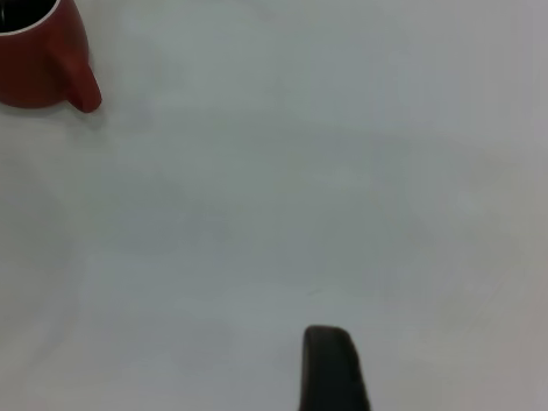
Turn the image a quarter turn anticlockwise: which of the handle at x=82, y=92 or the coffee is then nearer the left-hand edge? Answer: the coffee
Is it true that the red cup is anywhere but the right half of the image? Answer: yes
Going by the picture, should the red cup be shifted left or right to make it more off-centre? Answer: left
